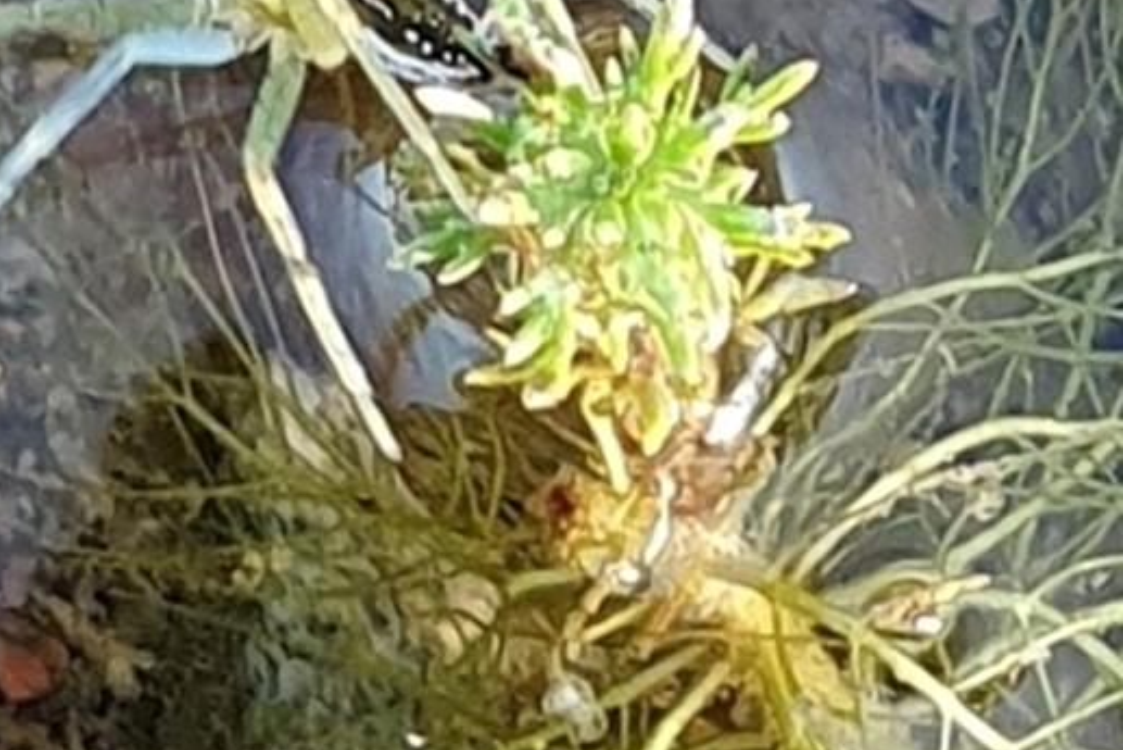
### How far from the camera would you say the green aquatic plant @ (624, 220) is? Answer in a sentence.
The scene depth at the green aquatic plant @ (624, 220) is 4.8 in.

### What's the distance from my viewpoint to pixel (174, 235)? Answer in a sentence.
Measured from the camera, pixel (174, 235) is 5.4 in away.

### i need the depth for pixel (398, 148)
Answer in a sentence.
By my estimate, pixel (398, 148) is 5.2 in from the camera.

